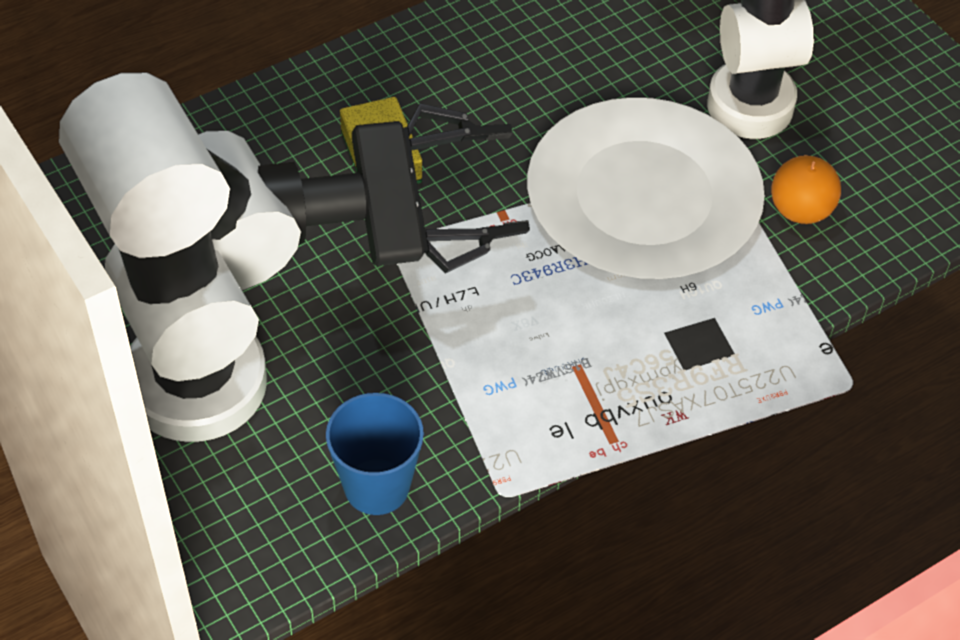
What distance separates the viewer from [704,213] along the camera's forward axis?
183.7 centimetres

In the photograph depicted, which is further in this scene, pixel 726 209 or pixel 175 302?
pixel 726 209

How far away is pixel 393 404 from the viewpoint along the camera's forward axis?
1588 millimetres

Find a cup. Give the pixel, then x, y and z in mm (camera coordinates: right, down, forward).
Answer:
(374, 448), at (-100, 122, 1638)

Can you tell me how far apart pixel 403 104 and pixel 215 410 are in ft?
1.52

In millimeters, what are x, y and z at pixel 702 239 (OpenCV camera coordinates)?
(233, -84, 1809)

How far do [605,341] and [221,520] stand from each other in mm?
423

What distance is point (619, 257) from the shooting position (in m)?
1.79

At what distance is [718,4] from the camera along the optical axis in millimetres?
2032

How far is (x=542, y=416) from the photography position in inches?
66.36

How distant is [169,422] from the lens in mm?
1634

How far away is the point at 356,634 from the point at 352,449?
821 mm

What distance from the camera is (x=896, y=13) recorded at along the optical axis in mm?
2031

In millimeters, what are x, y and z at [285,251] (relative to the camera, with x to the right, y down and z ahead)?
(-184, -65, 1637)

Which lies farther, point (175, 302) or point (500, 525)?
point (500, 525)

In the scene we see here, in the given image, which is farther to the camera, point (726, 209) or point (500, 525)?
point (500, 525)

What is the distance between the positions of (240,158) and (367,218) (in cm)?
13.6

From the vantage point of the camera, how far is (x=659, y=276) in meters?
1.77
